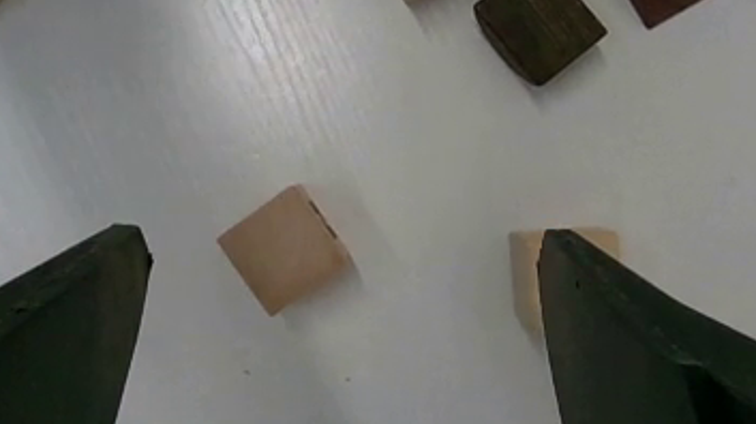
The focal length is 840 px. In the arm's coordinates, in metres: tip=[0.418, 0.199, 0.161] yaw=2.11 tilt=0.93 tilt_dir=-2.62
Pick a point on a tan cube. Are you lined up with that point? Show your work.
Tan cube: pixel (283, 245)
Spot straight below the gripper: (344, 219)
Error right in the picture ~ -0.019 m
Error up in the picture ~ -0.007 m
Picture right, in the arm's axes = (cos(yaw), sin(yaw)) = (cos(2.11), sin(2.11)) = (-0.513, 0.858)
Picture up, in the arm's axes = (-sin(yaw), cos(yaw)) = (-0.858, -0.513)
Move = error right * picture right + error up * picture up = -0.019 * (-0.513, 0.858) + (-0.007) * (-0.858, -0.513) = (0.016, -0.013) m
Goal = tip + move = (0.418, 0.199) + (0.016, -0.013) = (0.434, 0.186) m
Distance to move = sqrt(0.016**2 + (-0.013)**2) = 0.021 m
Lined up (within 0.02 m)? 0.021 >= 0.02, so no
